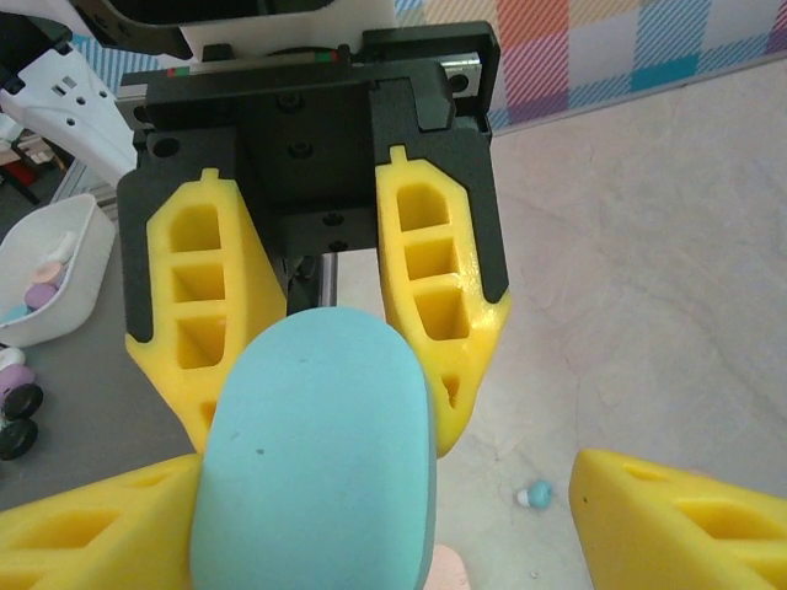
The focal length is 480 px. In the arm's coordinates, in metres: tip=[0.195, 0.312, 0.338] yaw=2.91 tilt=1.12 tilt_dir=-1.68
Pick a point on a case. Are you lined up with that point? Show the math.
Case: at (320, 467)
Where the gripper would land if lowered vertically: (395, 478)
Offset right in the image ≈ -0.009 m
Offset up in the image ≈ -0.003 m
Image right, in the arm's axes = (cos(yaw), sin(yaw)) = (cos(2.91), sin(2.91)) = (-0.973, 0.230)
Image up, in the arm's axes = (-sin(yaw), cos(yaw)) = (-0.230, -0.973)
Move = offset right × image right + offset up × image up = -0.009 × (-0.973, 0.230) + (-0.003) × (-0.230, -0.973) = (0.009, 0.001) m
Goal = tip + move = (0.195, 0.312) + (0.009, 0.001) = (0.204, 0.313) m
Distance to move = √(0.009² + 0.001²) = 0.009 m
Lined up (within 0.02 m)? 0.009 < 0.02, so yes
